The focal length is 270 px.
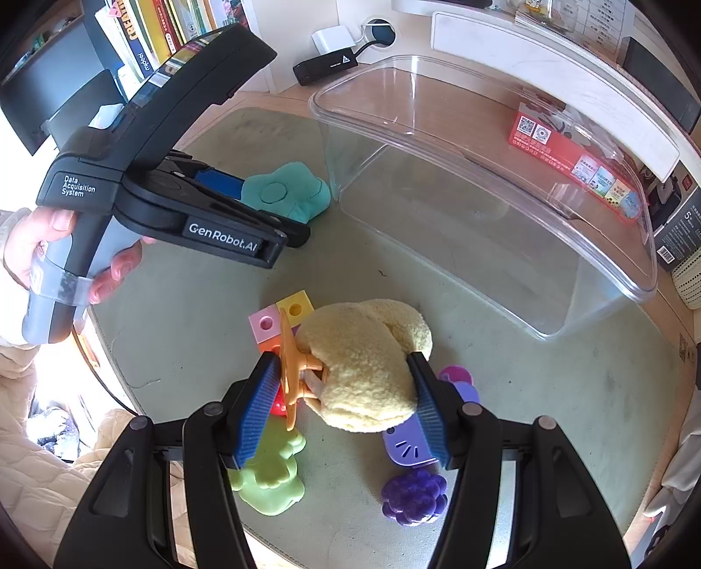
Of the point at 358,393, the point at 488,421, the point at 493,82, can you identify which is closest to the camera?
the point at 488,421

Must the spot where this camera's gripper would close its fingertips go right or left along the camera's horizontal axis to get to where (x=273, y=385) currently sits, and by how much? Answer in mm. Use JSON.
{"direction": "left", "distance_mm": 29}

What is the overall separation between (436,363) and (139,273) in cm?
27.4

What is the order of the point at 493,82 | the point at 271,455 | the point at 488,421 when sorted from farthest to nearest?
1. the point at 493,82
2. the point at 271,455
3. the point at 488,421

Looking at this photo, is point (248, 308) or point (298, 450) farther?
point (248, 308)

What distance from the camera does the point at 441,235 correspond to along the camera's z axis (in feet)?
0.644

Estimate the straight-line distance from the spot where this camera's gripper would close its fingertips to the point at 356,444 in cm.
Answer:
6.1

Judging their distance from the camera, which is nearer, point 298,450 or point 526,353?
point 298,450

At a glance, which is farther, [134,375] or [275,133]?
[275,133]

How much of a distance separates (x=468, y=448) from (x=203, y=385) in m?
0.173

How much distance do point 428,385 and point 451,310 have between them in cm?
9.6

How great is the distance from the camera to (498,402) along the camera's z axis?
14.2cm

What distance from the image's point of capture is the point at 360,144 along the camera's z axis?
0.827ft

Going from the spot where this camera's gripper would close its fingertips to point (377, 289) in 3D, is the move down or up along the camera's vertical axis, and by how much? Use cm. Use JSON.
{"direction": "up", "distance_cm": 3.4}

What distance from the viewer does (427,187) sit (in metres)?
0.219

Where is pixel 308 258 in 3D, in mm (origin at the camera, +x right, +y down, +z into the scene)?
(-26, -20, 199)

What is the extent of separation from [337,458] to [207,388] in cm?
10.1

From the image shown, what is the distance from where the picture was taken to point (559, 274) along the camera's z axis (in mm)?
173

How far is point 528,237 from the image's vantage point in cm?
19.0

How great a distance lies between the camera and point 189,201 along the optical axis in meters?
0.093

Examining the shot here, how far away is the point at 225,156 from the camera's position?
0.270 meters

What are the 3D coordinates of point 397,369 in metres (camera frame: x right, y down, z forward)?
(0.021, 0.033, 0.099)

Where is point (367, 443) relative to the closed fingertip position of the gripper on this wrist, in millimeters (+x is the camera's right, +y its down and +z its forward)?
(13, 59, 12)

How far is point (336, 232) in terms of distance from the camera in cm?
20.6

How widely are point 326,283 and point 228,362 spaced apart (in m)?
0.090

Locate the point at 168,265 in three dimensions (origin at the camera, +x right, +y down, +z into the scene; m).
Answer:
(-0.162, -0.018, 0.211)

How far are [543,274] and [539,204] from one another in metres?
0.122
